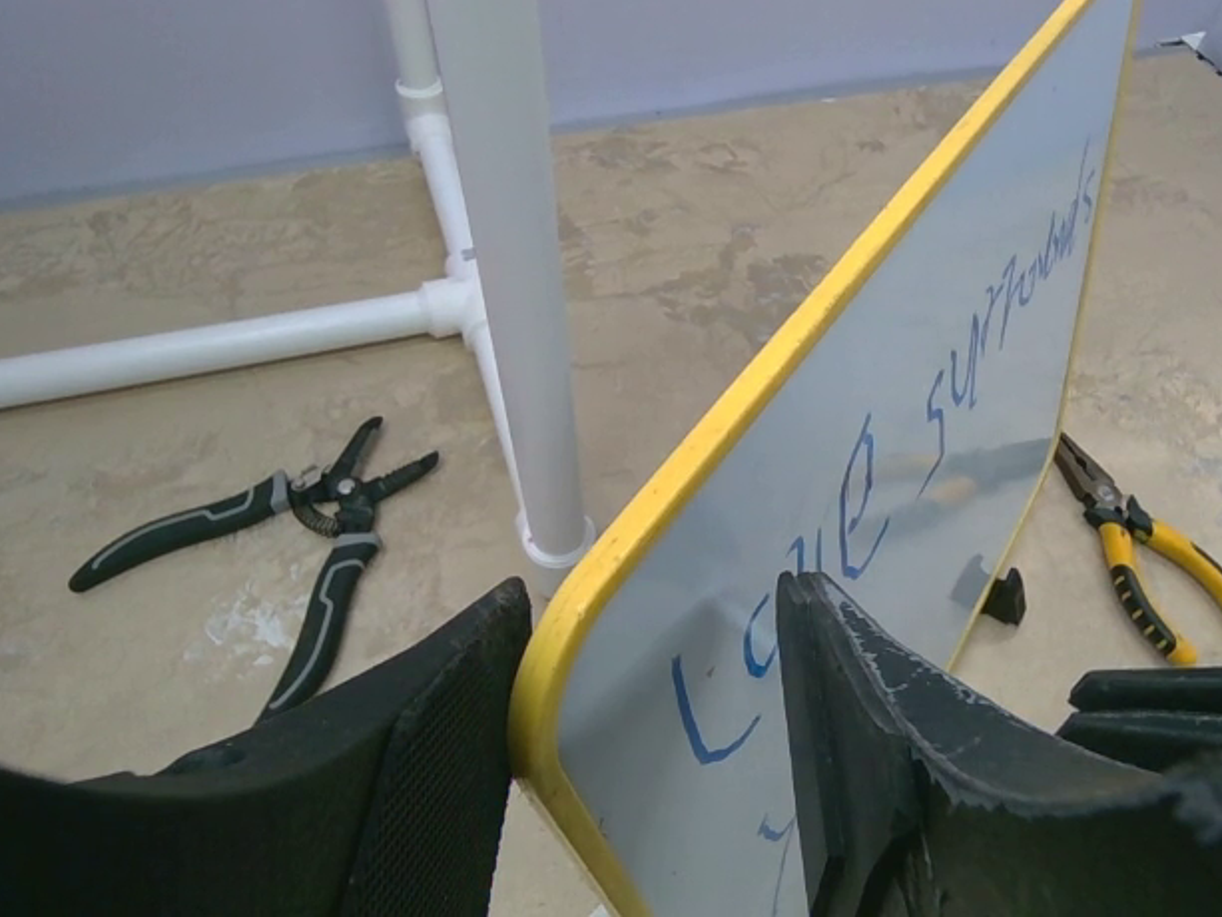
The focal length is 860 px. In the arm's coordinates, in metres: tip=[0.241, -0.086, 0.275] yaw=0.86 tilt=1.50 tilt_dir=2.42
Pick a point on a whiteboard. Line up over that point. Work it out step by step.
Whiteboard: pixel (858, 467)
Where the gripper would land: (668, 587)
Error right in the picture ≈ 0.046 m
Error up in the picture ≈ 0.053 m
Picture right, in the arm's axes = (cos(yaw), sin(yaw)) = (cos(0.86), sin(0.86)) = (0.652, 0.758)
Picture up, in the arm's axes = (-sin(yaw), cos(yaw)) = (-0.758, 0.652)
Move = error right × picture right + error up × picture up = 0.046 × (0.652, 0.758) + 0.053 × (-0.758, 0.652) = (-0.010, 0.069) m
Goal = tip + move = (0.241, -0.086) + (-0.010, 0.069) = (0.231, -0.017) m
Distance to move = √((-0.010)² + 0.069²) = 0.070 m
Lined up before the move (within 0.02 m)? 0.070 ≥ 0.02, so no
